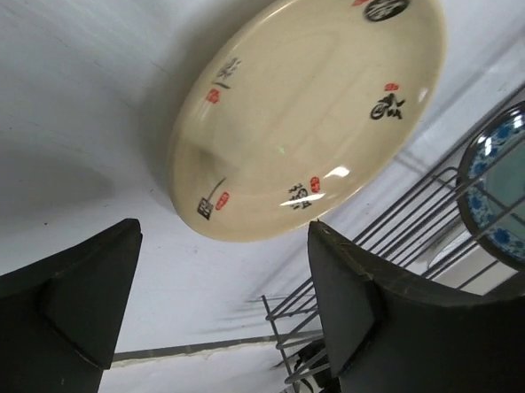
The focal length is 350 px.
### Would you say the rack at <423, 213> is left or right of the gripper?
Right.

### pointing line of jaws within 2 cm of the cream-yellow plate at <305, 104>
No.

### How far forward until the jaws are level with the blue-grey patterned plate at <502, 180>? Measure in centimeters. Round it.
Around 11 cm.

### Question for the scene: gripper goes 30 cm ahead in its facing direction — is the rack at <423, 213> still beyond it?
No.

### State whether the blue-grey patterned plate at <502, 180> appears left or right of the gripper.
Right.

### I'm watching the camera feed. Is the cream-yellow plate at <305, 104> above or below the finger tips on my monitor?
Above.

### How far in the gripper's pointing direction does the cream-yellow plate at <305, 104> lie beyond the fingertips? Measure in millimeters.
Around 65 mm.

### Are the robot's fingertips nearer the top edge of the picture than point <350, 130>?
No.

